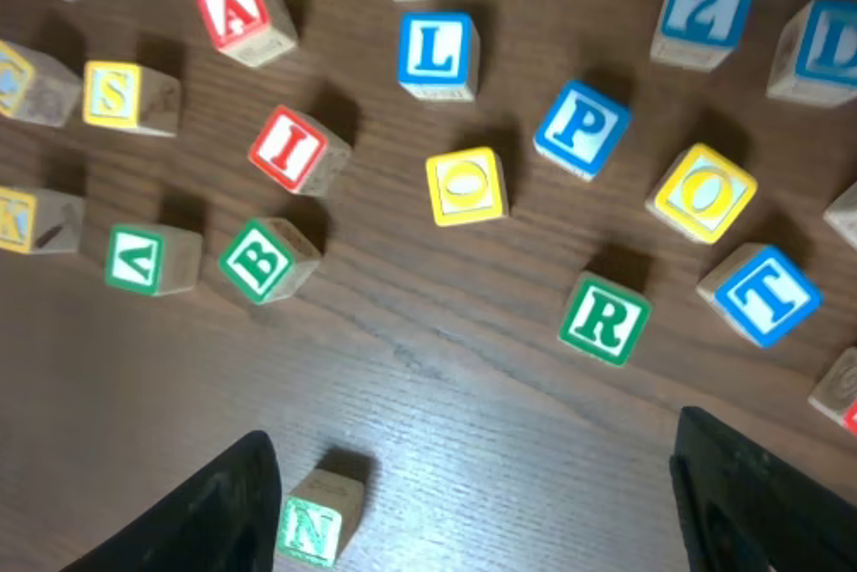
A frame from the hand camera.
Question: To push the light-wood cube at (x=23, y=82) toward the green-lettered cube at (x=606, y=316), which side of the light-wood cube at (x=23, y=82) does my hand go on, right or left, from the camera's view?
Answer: Left.

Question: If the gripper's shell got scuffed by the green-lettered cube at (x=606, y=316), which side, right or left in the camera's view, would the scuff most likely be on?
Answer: Right.

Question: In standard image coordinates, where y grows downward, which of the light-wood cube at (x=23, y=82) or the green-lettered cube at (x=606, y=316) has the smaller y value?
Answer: The light-wood cube.

